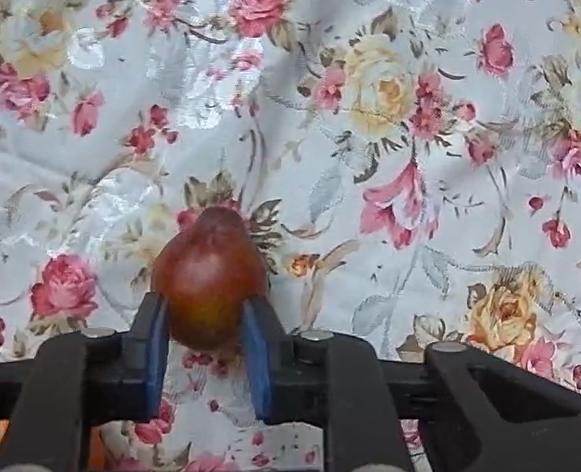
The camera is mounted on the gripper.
- Relative to the camera, is the spot at pixel (128,179) farther off than the spot at pixel (218,315)?
- yes
- Find the real distance, not the image one, between the spot at pixel (95,29) and the spot at pixel (465,37). No need to be exact.
- 125 millimetres
- Between the spot at pixel (382,210) and the spot at pixel (485,172), what's the distance? No need to be exact.
- 37 millimetres
- Report the depth value at the spot at pixel (382,210). No need to be exact.
- 191 millimetres
